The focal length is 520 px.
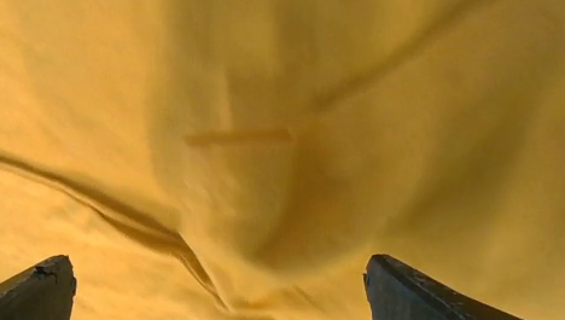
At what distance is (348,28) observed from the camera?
137mm

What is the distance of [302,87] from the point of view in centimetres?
15.0

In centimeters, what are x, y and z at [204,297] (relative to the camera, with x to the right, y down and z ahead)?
(-3.2, 5.6, 20.7)

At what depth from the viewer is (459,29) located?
128 millimetres

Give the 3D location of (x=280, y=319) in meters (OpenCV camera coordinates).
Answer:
(-0.001, 0.061, 0.196)

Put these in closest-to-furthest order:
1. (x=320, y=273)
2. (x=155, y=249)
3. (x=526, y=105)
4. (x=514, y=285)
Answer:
(x=526, y=105)
(x=514, y=285)
(x=320, y=273)
(x=155, y=249)

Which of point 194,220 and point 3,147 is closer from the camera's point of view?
point 194,220

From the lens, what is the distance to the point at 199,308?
0.696 feet

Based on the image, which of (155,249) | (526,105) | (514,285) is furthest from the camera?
(155,249)

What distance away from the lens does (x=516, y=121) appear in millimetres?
133

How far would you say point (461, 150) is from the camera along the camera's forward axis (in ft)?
0.463

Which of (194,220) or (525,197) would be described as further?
(194,220)

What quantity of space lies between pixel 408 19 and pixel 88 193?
143 millimetres

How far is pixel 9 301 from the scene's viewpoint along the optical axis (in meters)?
0.099

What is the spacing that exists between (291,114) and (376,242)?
48 millimetres

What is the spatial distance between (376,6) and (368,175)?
1.86 inches

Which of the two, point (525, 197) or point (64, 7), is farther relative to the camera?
point (64, 7)

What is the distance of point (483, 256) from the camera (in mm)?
152

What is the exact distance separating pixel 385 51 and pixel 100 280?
168mm

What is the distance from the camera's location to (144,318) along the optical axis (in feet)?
0.759

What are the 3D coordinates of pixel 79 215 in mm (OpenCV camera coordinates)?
(-87, 24, 214)

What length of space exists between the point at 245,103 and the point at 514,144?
0.240ft

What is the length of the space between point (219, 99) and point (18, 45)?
0.274 ft
